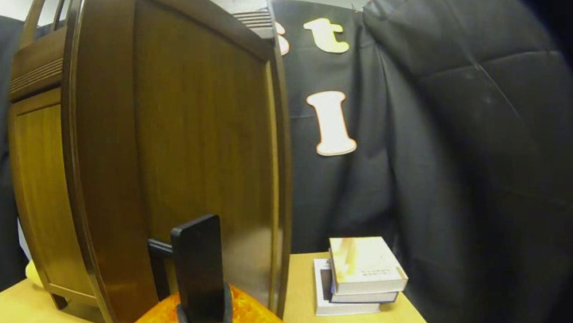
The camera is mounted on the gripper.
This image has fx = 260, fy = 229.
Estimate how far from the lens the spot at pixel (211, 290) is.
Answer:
4.1 inches.
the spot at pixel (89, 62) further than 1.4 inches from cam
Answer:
Yes.
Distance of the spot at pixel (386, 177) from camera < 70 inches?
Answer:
Yes.
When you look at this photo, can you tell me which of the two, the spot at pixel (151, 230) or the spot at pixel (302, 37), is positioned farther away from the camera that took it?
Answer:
The spot at pixel (302, 37).
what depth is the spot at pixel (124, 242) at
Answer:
4.1 inches.
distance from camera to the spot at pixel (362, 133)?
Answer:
42.3 inches.
